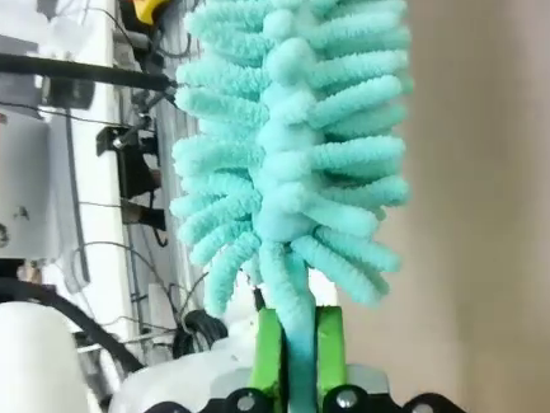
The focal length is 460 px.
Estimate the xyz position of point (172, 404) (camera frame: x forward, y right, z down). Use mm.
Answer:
(96, -24, 45)

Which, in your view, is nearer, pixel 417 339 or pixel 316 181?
pixel 316 181

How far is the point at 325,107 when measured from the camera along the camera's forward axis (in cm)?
11.3

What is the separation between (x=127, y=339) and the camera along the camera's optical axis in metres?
0.762

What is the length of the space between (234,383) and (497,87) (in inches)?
9.35

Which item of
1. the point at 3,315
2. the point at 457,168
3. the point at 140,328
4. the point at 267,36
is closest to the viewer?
the point at 267,36

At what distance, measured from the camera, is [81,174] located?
88.6 centimetres

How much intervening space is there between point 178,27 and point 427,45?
0.633 m

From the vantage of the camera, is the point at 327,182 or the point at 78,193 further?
the point at 78,193

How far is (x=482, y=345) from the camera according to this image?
25.9 cm

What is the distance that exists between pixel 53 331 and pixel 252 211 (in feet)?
1.002

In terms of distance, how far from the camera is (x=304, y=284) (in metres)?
0.123

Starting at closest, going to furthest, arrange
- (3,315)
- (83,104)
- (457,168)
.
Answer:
(457,168), (3,315), (83,104)

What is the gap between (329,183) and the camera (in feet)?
0.396

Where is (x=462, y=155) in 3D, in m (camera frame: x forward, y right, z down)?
(0.272, 0.119, -0.032)

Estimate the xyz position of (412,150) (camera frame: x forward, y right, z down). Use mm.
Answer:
(300, 93, -38)

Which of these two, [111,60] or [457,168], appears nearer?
[457,168]

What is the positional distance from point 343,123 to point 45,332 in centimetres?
32.9

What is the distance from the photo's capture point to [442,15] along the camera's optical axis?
11.01 inches

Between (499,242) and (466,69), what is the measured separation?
0.112 metres

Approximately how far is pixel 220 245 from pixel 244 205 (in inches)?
0.56

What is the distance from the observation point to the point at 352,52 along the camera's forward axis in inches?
4.61

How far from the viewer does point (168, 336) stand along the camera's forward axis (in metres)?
0.783
